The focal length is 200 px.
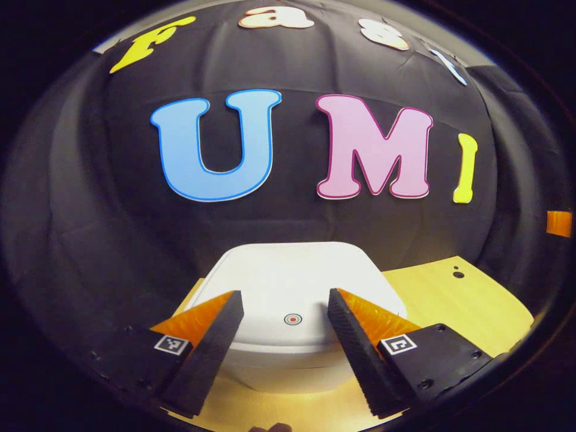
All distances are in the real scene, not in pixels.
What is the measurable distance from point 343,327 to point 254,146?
16.99 inches

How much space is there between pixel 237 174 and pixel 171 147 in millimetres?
194

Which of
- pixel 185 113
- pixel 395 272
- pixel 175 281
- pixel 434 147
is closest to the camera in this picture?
pixel 185 113

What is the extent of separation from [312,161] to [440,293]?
2.116 feet

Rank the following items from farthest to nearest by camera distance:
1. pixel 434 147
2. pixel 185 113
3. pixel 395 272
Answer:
pixel 395 272 > pixel 434 147 > pixel 185 113

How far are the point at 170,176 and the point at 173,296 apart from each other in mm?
507

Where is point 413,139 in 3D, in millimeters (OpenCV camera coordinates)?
(360, -254, 426)

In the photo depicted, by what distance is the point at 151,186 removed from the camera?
0.42 m

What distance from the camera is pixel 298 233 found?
1.729 feet

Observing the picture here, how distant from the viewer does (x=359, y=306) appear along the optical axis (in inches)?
4.72

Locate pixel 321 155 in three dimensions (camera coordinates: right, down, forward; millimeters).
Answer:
(84, -171, 448)

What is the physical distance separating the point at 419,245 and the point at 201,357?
28.70 inches

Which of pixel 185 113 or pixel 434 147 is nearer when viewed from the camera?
pixel 185 113

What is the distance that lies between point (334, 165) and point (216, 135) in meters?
0.30

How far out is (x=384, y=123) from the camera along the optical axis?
41.6 cm

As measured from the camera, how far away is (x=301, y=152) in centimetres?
44.2

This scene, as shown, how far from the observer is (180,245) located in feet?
1.66

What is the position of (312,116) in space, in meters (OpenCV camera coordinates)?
(0.061, -0.279, 0.410)

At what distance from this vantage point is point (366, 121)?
1.357ft

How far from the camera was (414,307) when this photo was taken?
0.42 m

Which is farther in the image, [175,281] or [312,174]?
[175,281]

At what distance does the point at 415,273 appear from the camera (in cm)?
59.9
